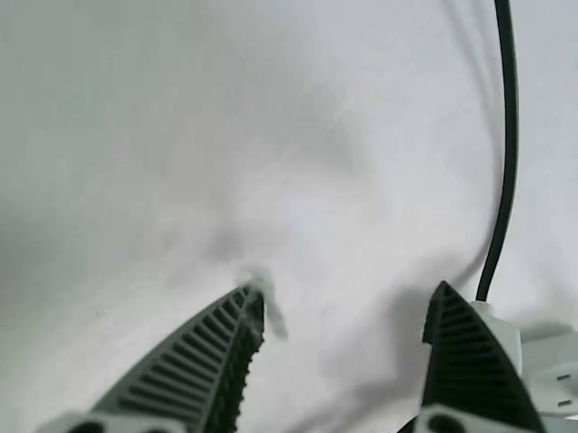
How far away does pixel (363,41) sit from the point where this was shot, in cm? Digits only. 14.5
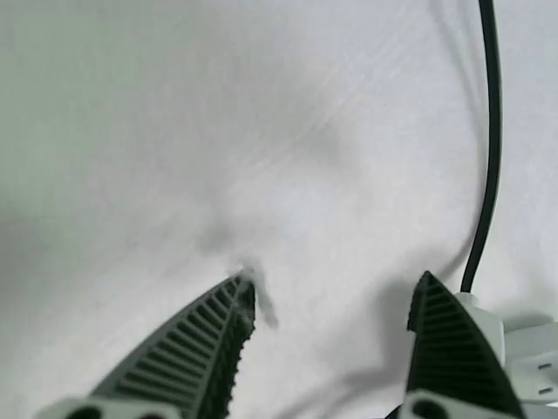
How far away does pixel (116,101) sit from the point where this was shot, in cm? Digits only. 12.9
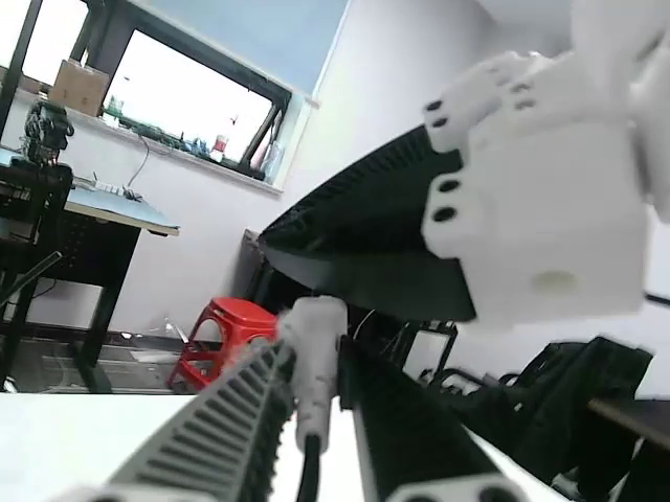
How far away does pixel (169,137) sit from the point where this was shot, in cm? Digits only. 162.3
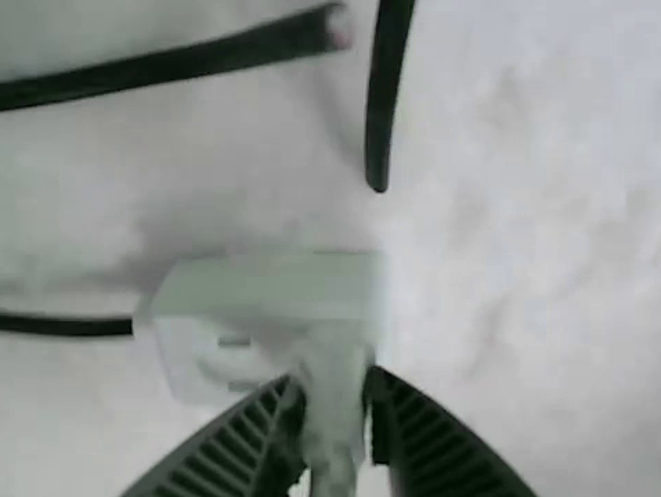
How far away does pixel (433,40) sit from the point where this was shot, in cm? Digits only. 10.0
